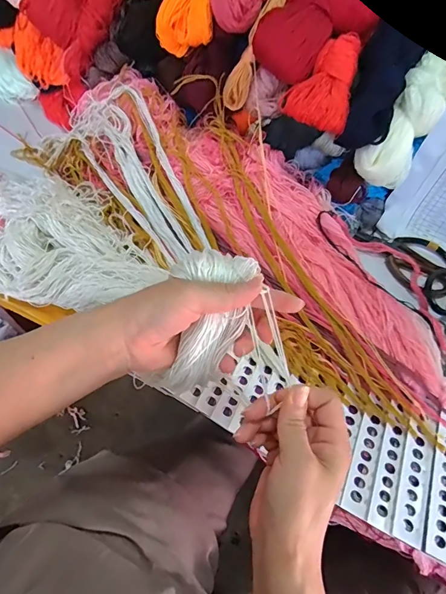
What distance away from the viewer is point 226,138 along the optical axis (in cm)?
55.6

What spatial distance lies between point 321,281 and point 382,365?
0.407 feet

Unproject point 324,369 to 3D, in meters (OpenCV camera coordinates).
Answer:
(0.116, 0.083, 0.438)

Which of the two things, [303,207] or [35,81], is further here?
[35,81]

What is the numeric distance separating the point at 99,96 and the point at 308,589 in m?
0.643

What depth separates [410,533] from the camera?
34.7 centimetres

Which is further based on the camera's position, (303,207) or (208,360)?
(303,207)

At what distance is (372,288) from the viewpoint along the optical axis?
48.6 centimetres

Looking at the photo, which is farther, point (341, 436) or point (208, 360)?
point (208, 360)

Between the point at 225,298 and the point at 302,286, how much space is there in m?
0.217

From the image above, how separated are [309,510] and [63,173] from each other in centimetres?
54.9

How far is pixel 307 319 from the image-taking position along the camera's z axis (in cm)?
45.3

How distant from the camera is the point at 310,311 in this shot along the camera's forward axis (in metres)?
0.454

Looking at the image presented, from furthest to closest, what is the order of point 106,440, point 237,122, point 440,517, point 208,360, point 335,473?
1. point 106,440
2. point 237,122
3. point 440,517
4. point 208,360
5. point 335,473

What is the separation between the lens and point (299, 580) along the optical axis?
24.5cm

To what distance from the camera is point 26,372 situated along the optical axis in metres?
0.275

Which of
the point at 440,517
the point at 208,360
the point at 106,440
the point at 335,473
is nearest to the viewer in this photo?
the point at 335,473

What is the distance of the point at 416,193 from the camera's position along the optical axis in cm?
58.7

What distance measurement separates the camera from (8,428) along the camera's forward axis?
0.291 m

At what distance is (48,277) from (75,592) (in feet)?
1.089

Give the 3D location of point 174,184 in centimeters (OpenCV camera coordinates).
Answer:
(-6.8, -16.0, 54.3)

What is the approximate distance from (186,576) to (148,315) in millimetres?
337

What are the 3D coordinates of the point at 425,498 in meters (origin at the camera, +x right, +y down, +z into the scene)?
(0.192, 0.191, 0.363)
